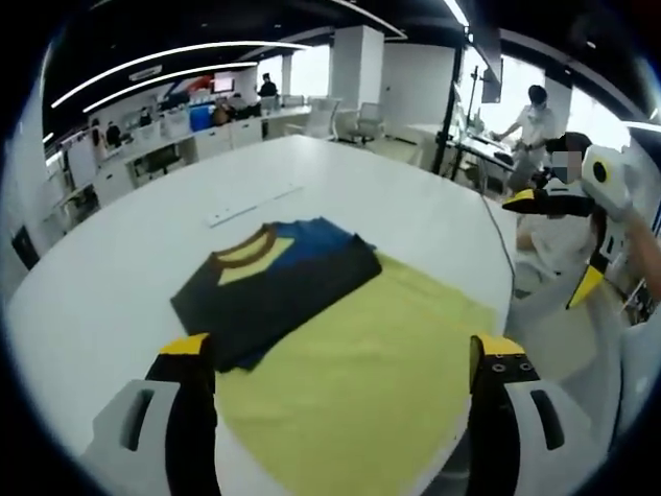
I'd like to know the distance between the garment near column 277, row 282 and the yellow template near column 362, row 383.
A) 35.7cm
B) 19.2cm

B) 19.2cm

How far does the camera sit from the garment near column 277, row 282?
A) 63.5cm
B) 122.6cm
C) 17.1cm
D) 32.9cm

D) 32.9cm

Depth check: which is nearer the camera, the surface at column 384, row 174 or the surface at column 395, row 408?
A) the surface at column 395, row 408
B) the surface at column 384, row 174

A) the surface at column 395, row 408

